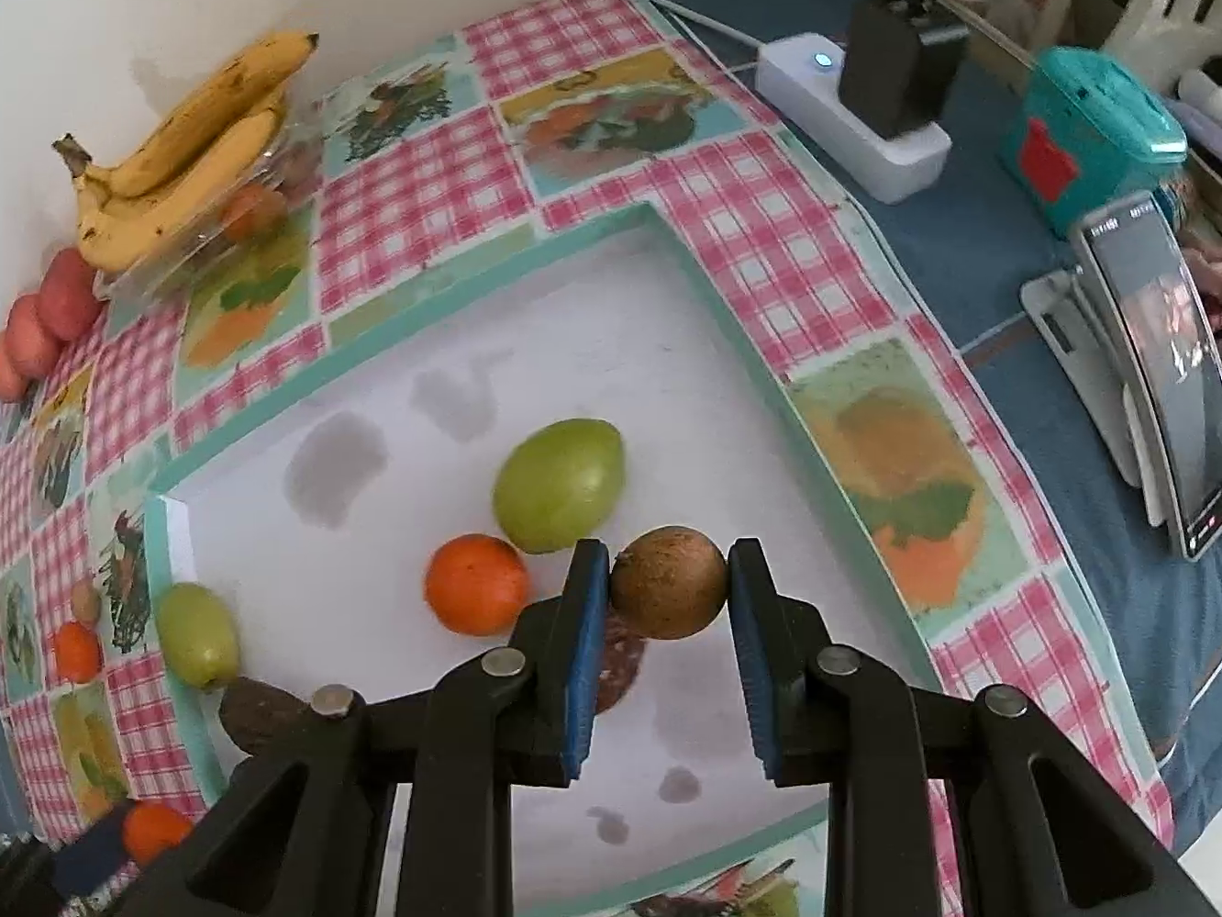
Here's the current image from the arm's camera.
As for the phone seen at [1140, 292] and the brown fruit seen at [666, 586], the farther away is the phone.
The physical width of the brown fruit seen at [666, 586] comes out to 1.0 inches.
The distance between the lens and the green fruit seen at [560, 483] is 6.9 inches.
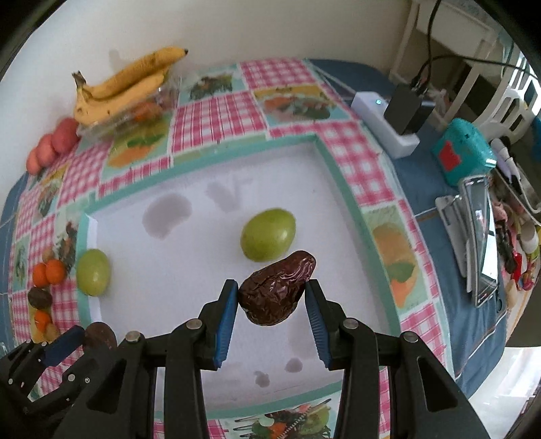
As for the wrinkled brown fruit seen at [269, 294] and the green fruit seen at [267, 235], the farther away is the green fruit.
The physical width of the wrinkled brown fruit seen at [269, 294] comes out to 1.2 inches.
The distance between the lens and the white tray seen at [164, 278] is 7.0 inches.
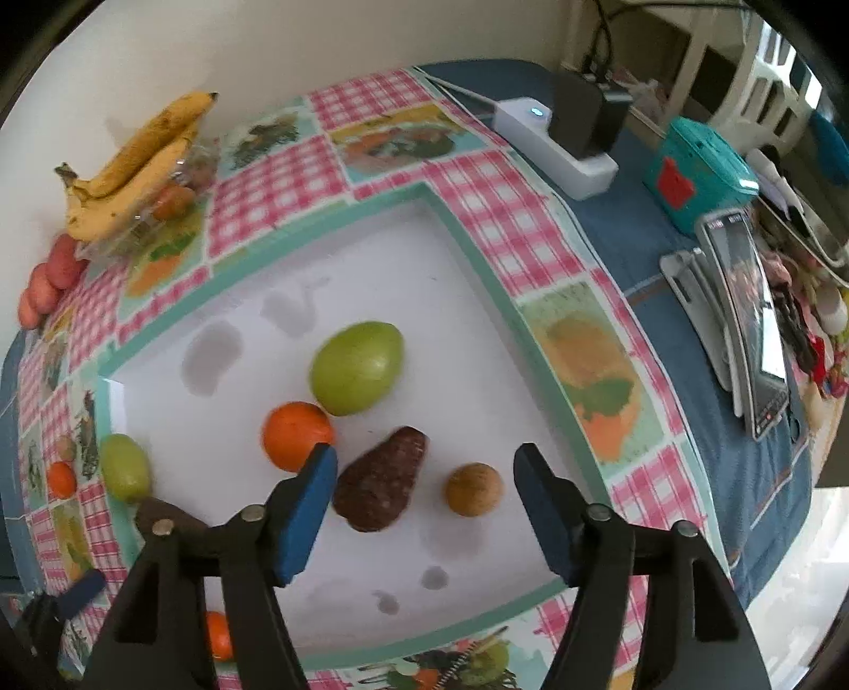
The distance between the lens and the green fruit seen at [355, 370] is 5.6 inches.
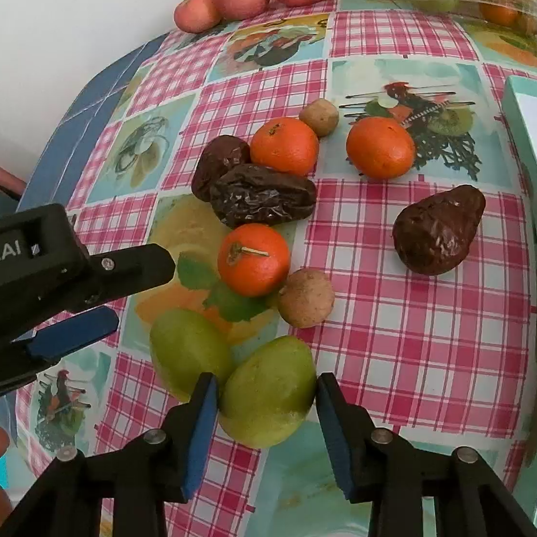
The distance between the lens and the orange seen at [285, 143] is 5.5 inches.
